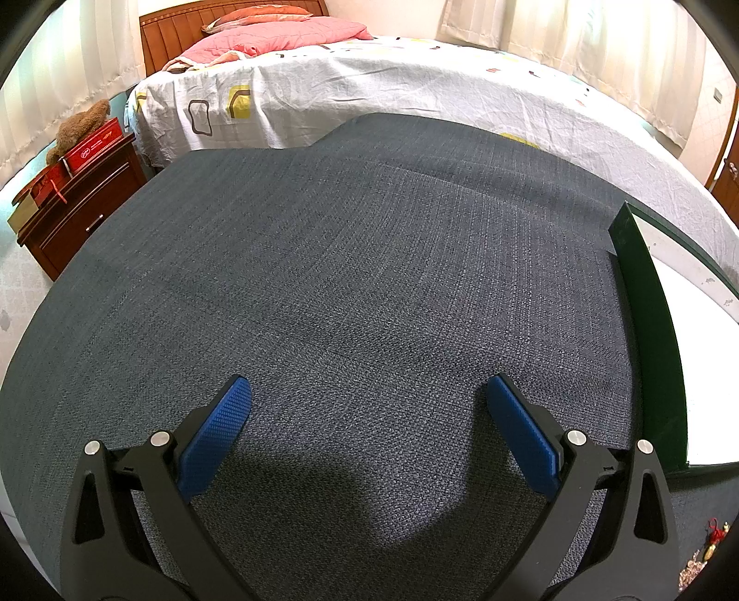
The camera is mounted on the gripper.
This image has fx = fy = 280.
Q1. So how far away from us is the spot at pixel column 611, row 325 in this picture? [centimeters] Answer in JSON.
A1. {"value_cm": 12.8}

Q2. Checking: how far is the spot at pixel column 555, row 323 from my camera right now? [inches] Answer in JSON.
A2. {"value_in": 5.1}

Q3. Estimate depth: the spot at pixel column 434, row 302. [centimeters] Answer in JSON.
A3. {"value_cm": 13.7}

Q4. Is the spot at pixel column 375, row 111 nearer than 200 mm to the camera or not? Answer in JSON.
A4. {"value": false}

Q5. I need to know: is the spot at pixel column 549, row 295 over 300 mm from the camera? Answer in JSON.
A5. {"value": false}

